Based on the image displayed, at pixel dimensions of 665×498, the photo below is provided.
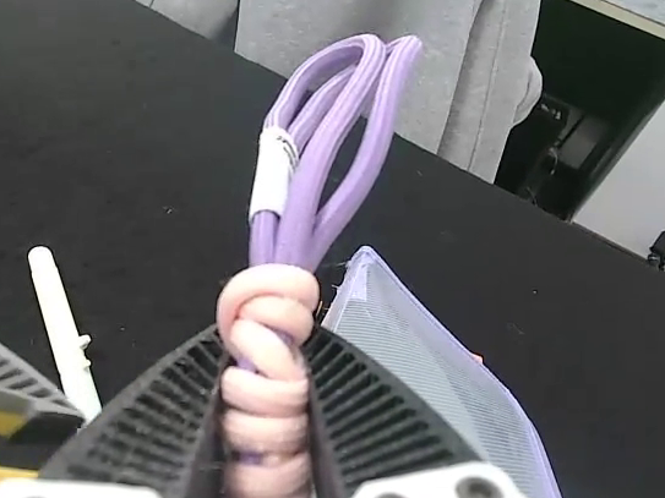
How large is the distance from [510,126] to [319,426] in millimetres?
625

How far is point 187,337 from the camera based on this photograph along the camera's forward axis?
27.4 centimetres

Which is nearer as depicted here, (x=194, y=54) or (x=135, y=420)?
(x=135, y=420)

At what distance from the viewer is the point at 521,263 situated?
0.39 metres

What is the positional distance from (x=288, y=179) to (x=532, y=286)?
28.9 centimetres

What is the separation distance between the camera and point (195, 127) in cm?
39.8

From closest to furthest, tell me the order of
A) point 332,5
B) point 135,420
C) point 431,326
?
point 135,420
point 431,326
point 332,5

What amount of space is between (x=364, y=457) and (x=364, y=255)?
249 millimetres

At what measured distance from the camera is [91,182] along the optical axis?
32.9cm

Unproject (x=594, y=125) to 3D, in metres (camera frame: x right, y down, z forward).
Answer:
(0.704, -0.334, 1.526)

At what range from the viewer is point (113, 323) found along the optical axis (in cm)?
26.7

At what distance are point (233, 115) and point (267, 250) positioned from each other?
329 mm

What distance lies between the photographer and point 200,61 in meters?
0.47

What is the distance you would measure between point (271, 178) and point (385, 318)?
186mm

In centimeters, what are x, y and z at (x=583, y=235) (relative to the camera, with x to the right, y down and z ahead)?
(18.9, -1.1, 43.1)

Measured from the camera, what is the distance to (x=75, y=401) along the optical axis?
231 mm

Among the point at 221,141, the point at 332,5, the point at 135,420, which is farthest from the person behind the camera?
the point at 332,5

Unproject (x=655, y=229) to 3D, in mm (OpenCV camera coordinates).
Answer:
(892, -56, 1587)

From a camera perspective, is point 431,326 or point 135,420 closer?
point 135,420

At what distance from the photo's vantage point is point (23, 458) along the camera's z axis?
21.5cm

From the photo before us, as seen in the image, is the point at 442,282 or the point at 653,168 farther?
the point at 653,168

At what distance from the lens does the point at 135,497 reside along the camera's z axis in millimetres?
74

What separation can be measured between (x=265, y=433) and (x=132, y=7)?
51.1 centimetres
